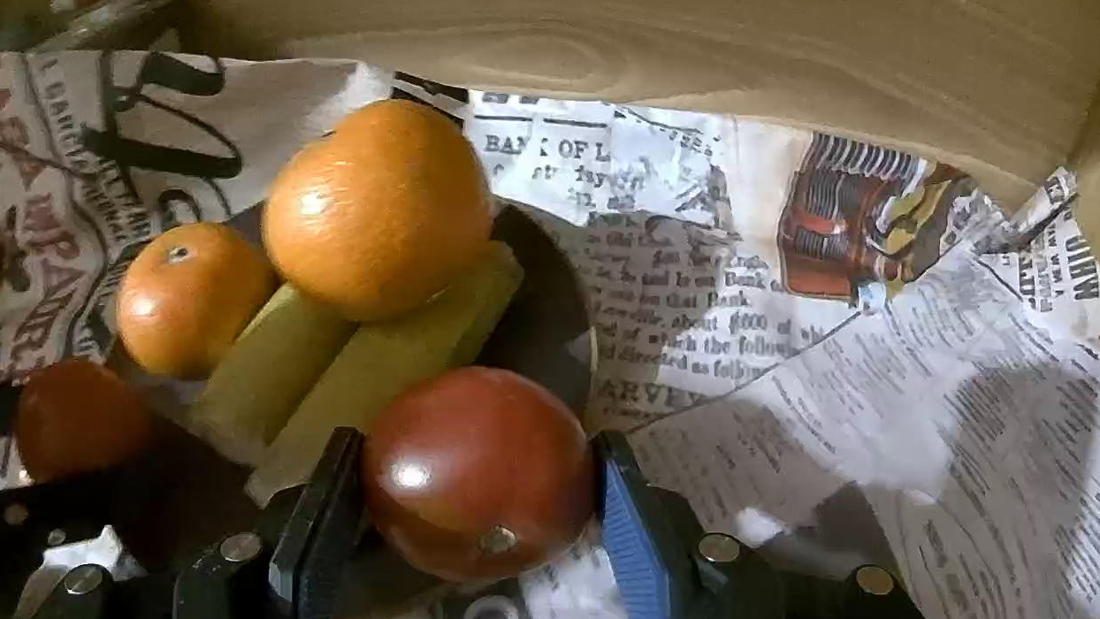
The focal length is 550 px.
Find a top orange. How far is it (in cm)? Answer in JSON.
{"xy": [379, 213], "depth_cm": 12.9}
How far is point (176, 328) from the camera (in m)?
0.168
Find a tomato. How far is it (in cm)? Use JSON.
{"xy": [477, 469], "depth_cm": 9.7}
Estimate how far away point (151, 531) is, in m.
0.147
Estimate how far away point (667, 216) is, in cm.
23.7
